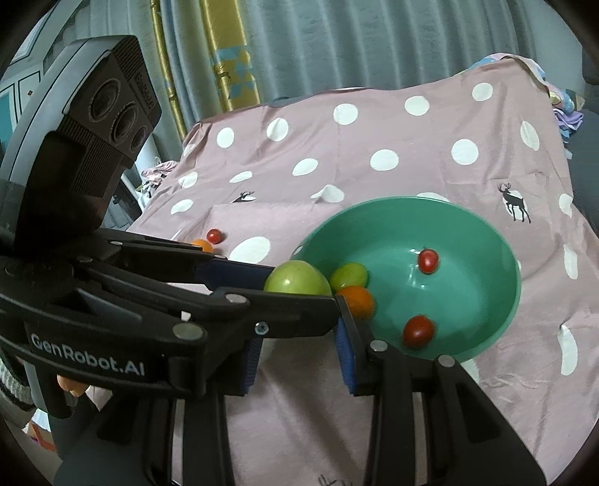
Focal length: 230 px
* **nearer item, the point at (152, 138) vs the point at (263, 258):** The point at (263, 258)
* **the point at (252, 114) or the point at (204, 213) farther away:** The point at (252, 114)
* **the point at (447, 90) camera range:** 41 centimeters
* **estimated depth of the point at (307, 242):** 22 centimeters
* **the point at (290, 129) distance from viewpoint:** 60 centimeters
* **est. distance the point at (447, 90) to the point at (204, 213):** 68 centimeters
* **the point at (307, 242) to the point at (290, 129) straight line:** 51 centimeters
